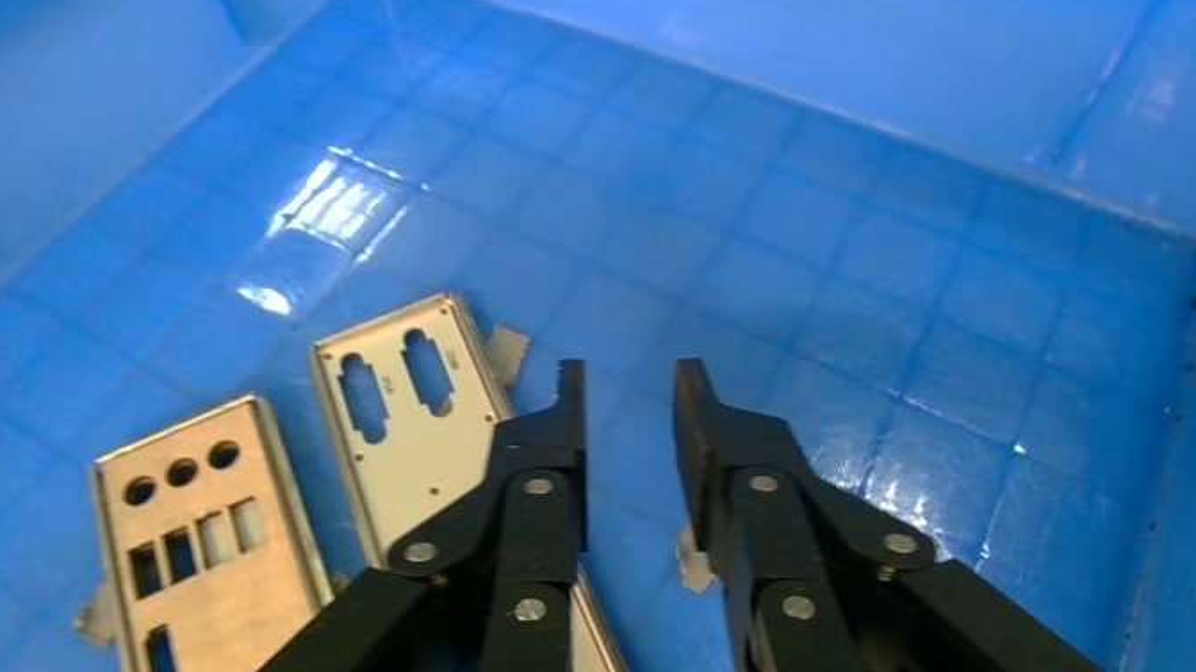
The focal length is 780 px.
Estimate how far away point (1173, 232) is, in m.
0.233
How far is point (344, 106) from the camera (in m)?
0.278
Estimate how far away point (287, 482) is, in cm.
20.0
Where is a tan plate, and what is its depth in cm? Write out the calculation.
Position in the image: (212, 555)
Edge pixels: (117, 597), (321, 563)
Size in pixels = sqrt((321 - 117)^2 + (597 - 563)^2) = 207 px
Actual size: about 4.8 cm
Distance from the camera = focal length * actual size / size in pixels = 780 * 4.8 / 207 = 18.1 cm
